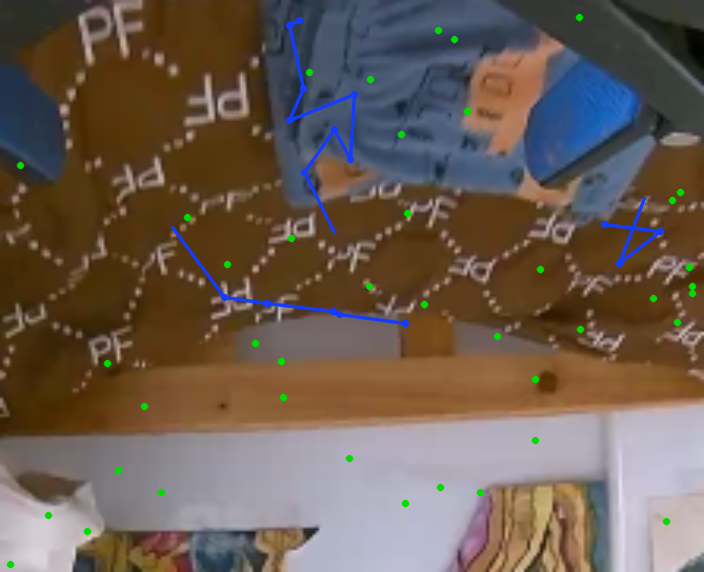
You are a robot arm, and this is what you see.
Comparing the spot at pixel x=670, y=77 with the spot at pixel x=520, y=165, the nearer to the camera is the spot at pixel x=670, y=77.
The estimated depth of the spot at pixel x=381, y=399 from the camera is 588 mm.
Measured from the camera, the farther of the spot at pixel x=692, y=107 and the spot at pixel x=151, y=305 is the spot at pixel x=151, y=305.
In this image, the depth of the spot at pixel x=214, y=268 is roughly 498 mm.
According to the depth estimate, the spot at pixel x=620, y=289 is 539 mm from the camera.
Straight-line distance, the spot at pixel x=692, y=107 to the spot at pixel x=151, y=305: 446 mm.
